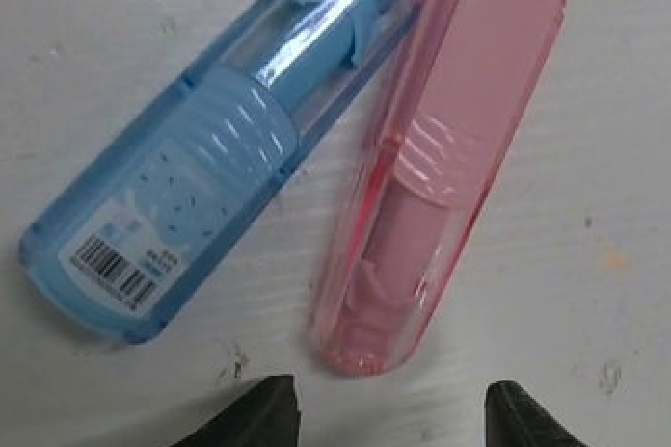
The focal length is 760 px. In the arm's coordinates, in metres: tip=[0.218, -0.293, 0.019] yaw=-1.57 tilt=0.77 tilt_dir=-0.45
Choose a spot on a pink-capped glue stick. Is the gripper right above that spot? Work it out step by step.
Pink-capped glue stick: at (479, 45)
Spot straight below the gripper: (370, 378)
Error right in the picture: about 0.018 m
Error up in the picture: about 0.066 m
Picture right, in the arm's axes = (cos(yaw), sin(yaw)) = (cos(-1.57), sin(-1.57)) = (0.001, -1.000)
Picture up, in the arm's axes = (-sin(yaw), cos(yaw)) = (1.000, 0.001)
Move = error right * picture right + error up * picture up = 0.018 * (0.001, -1.000) + 0.066 * (1.000, 0.001) = (0.066, -0.018) m
Target = tip + move = (0.218, -0.293) + (0.066, -0.018) = (0.284, -0.311) m
Distance to move = sqrt(0.066^2 + (-0.018)^2) = 0.068 m
Lined up (within 0.02 m)? 0.068 >= 0.02, so no
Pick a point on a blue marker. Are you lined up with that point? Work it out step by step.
Blue marker: at (132, 237)
Spot straight below the gripper: (370, 378)
Error right in the picture: about -0.045 m
Error up in the picture: about 0.034 m
Picture right, in the arm's axes = (cos(yaw), sin(yaw)) = (cos(-1.57), sin(-1.57)) = (0.001, -1.000)
Picture up, in the arm's axes = (-sin(yaw), cos(yaw)) = (1.000, 0.001)
Move = error right * picture right + error up * picture up = -0.045 * (0.001, -1.000) + 0.034 * (1.000, 0.001) = (0.034, 0.045) m
Target = tip + move = (0.218, -0.293) + (0.034, 0.045) = (0.252, -0.248) m
Distance to move = sqrt(0.034^2 + 0.045^2) = 0.056 m
Lined up (within 0.02 m)? 0.056 >= 0.02, so no
